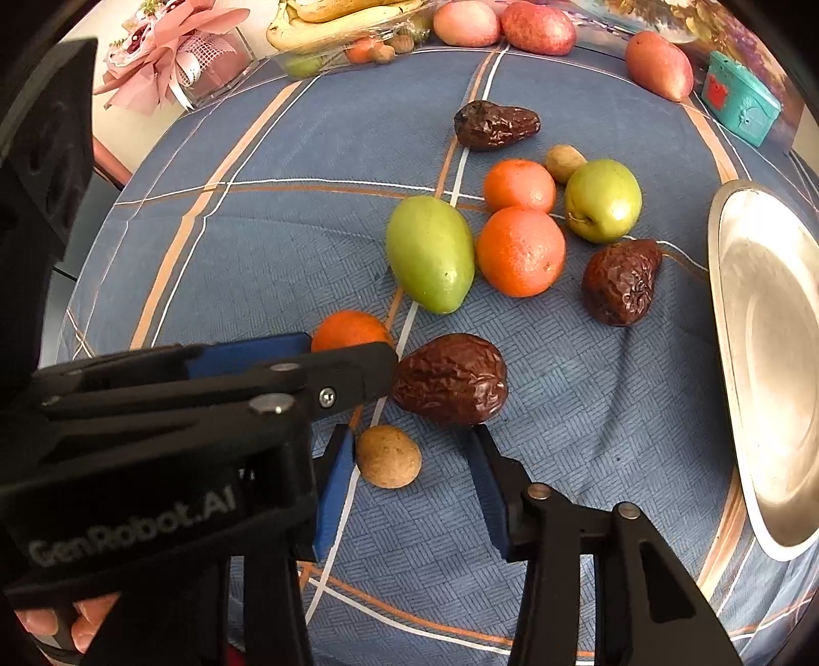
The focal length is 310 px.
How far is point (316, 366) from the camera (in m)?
0.08
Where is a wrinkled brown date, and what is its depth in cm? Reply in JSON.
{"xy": [452, 378], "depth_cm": 10.9}
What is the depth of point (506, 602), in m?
0.10
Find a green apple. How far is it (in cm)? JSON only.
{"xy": [603, 200], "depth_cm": 10.8}
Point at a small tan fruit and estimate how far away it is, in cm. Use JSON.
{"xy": [390, 455], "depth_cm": 11.3}
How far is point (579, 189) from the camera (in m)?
0.11
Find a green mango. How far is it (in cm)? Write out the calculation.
Pixel: (430, 254)
Edges: (387, 258), (474, 252)
Apparent size = √((474 - 387)² + (258 - 252)²) = 87 px
Physical size ≈ 3.6 cm
Distance from the camera = focal length × physical size / apparent size = 310 × 3.6 / 87 = 12.8 cm
